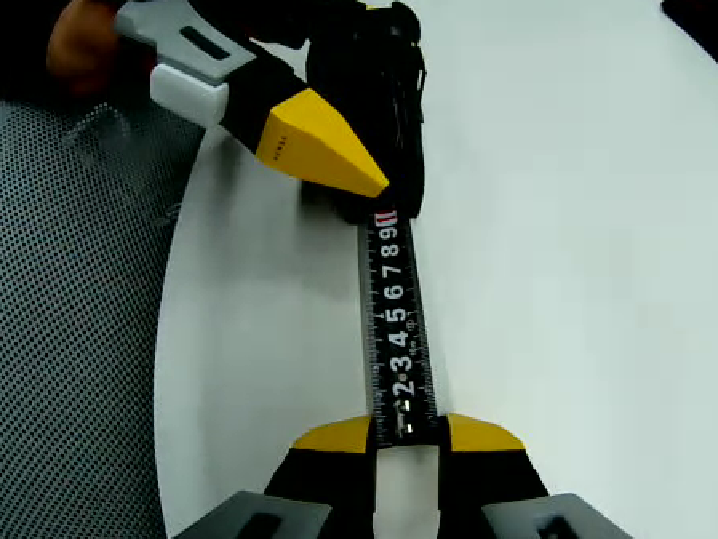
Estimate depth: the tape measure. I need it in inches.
Approximately 4.3 in.
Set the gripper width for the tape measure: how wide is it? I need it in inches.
Approximately 0.9 in.
